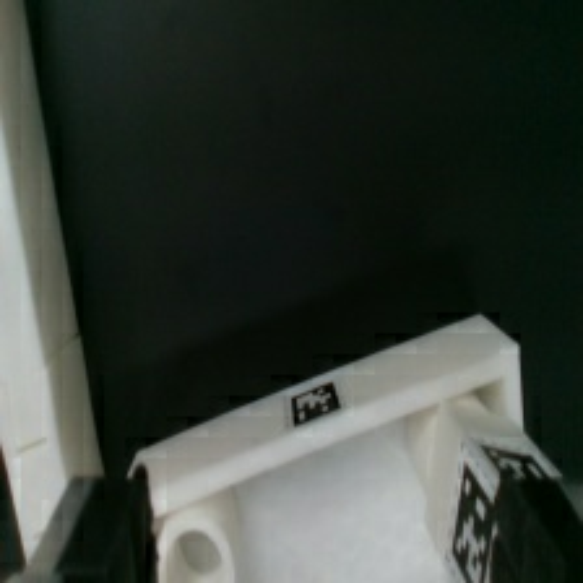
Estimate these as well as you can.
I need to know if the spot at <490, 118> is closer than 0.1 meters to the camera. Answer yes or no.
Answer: no
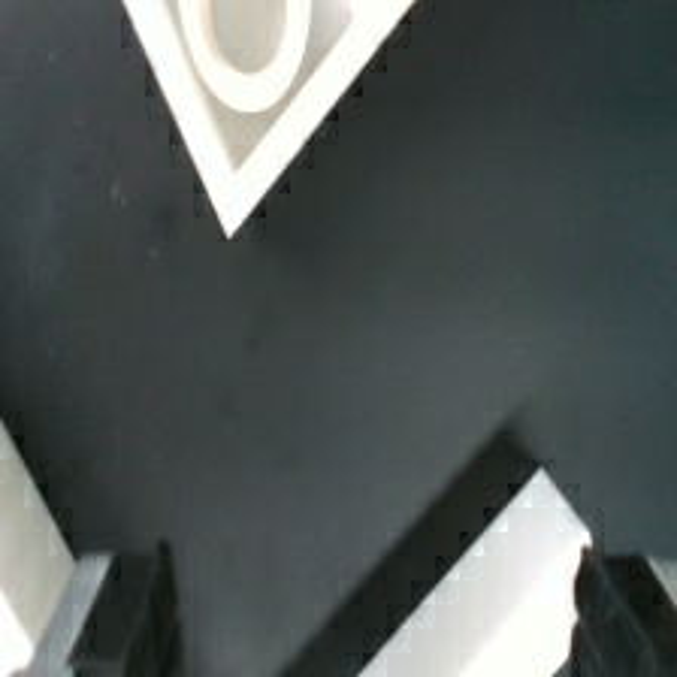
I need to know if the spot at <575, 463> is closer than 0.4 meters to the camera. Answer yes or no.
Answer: yes
